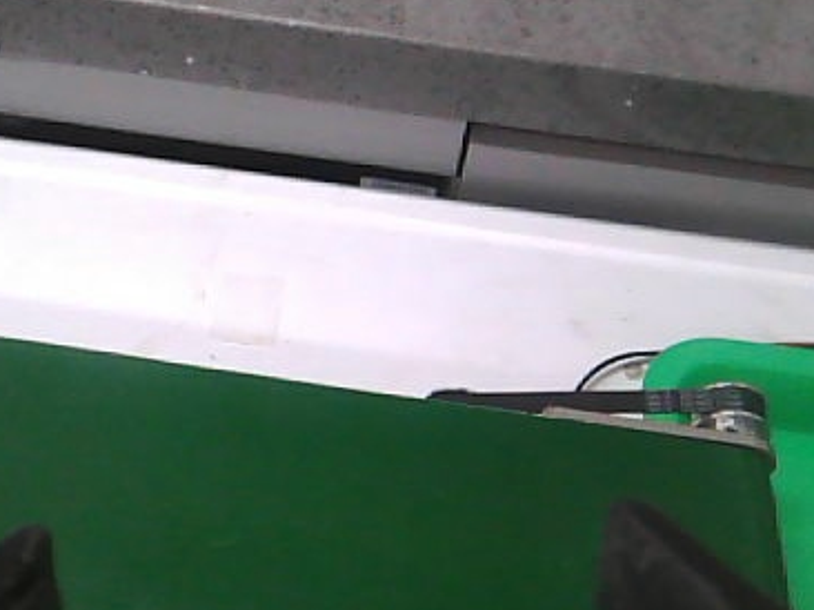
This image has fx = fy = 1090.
fingertips to the green conveyor belt at column 328, row 586, forward component along the tool axis only (cm)?
18.2 cm from the fingertips.
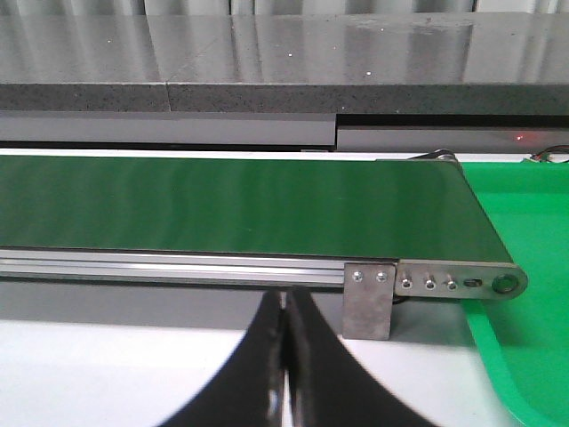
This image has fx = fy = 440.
fingertips to the green tray at column 520, row 334, forward component along the tool axis only (cm)?
16.9 cm from the fingertips.
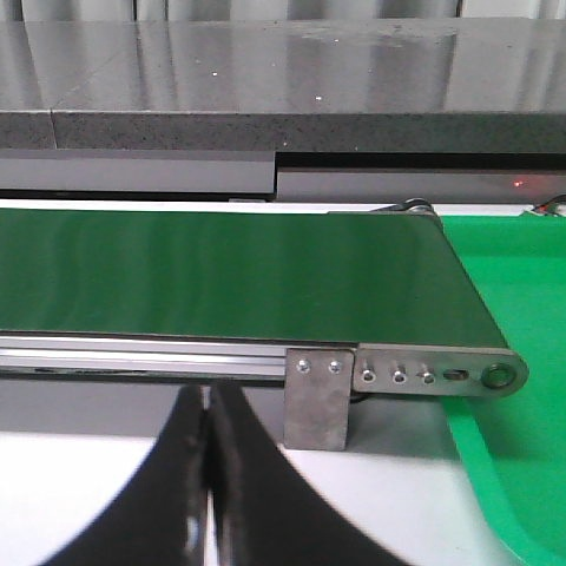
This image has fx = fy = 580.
fingertips to the green tray at column 520, row 442, forward component along the tool axis only (cm)?
17.0 cm from the fingertips.
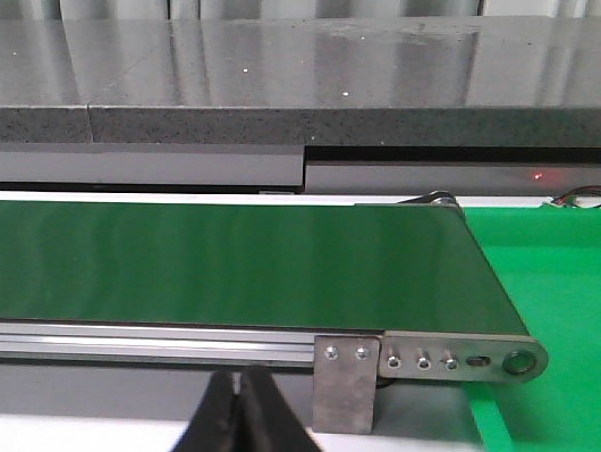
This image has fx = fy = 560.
fingertips to the green tray at column 539, row 426, forward component along the tool axis only (cm)?
16.9 cm from the fingertips.
